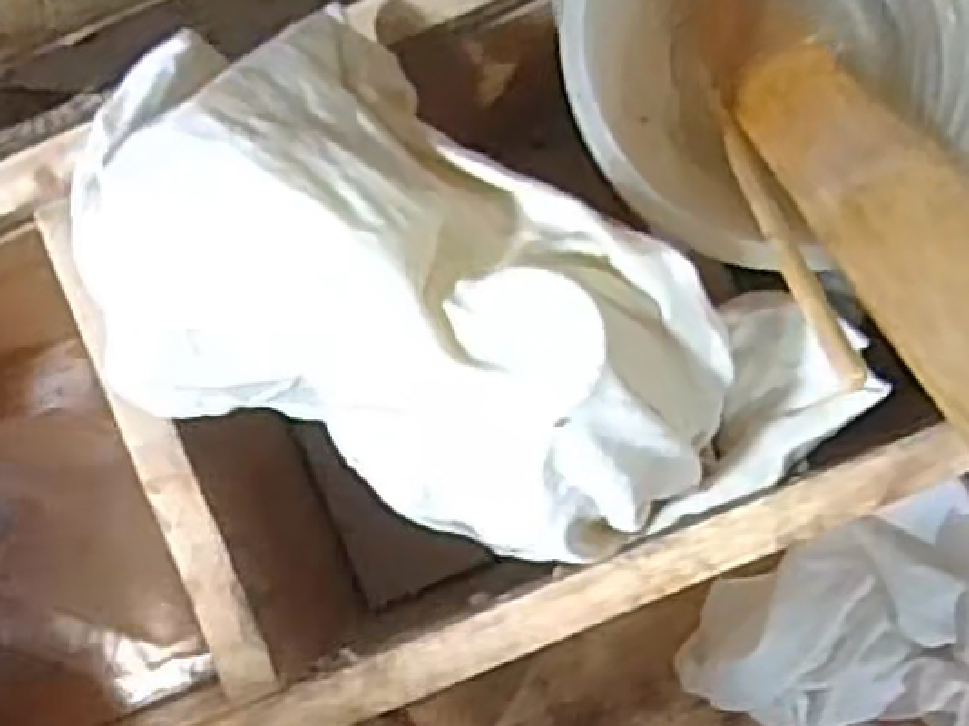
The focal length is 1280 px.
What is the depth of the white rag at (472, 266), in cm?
32.2
